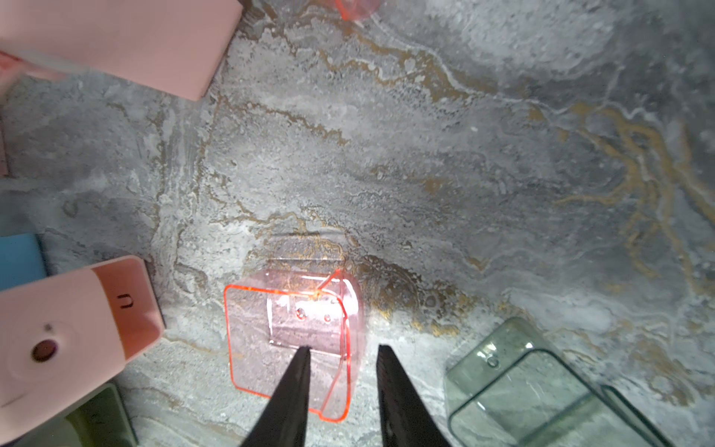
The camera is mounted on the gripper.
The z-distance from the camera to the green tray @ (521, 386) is twelve centimetres.
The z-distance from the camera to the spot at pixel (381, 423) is nine centimetres.
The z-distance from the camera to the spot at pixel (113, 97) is fifteen centimetres.
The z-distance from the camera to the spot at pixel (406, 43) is eleven centimetres.
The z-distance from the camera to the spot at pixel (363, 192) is twelve centimetres.
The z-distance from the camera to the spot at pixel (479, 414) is twelve centimetres.
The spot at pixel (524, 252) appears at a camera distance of eleven centimetres.
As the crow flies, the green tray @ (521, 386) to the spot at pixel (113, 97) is twenty-seven centimetres.
